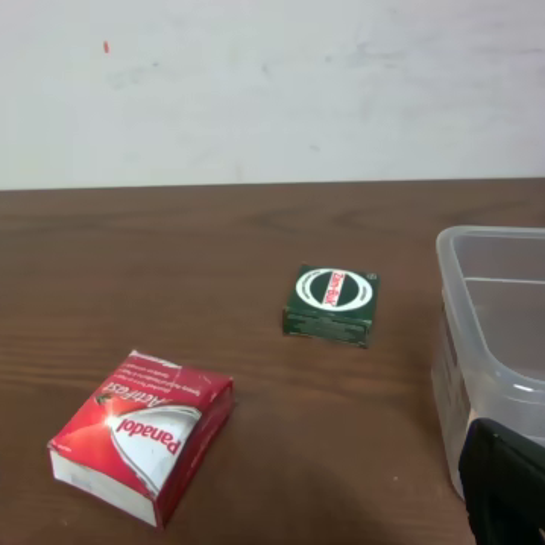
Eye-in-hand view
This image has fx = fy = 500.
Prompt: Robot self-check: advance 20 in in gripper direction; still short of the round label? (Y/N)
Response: N.

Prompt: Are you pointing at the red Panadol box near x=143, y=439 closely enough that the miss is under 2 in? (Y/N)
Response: N.

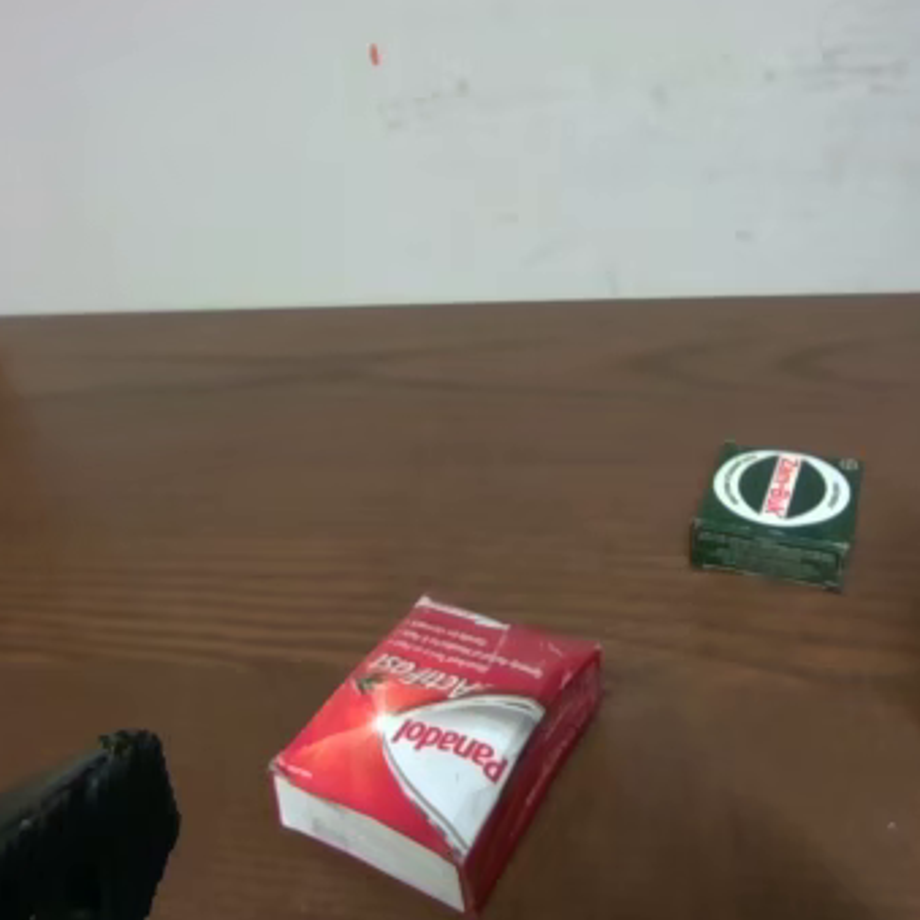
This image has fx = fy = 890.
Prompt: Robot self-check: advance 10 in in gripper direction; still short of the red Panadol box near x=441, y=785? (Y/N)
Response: N.

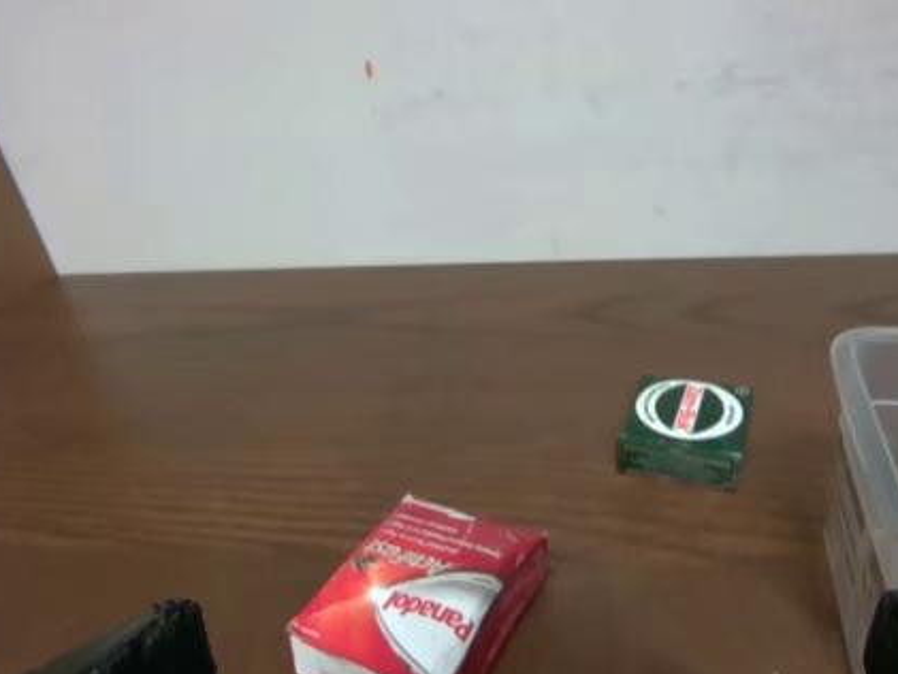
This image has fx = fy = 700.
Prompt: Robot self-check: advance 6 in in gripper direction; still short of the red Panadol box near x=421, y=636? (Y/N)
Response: N.

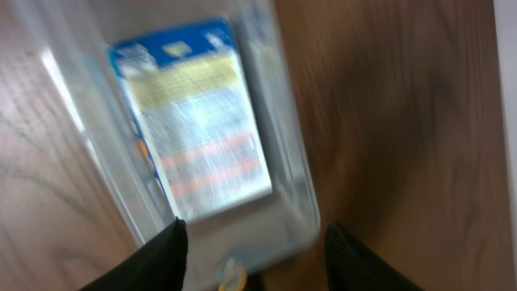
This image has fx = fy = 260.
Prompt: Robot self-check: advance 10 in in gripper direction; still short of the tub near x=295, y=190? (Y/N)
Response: N.

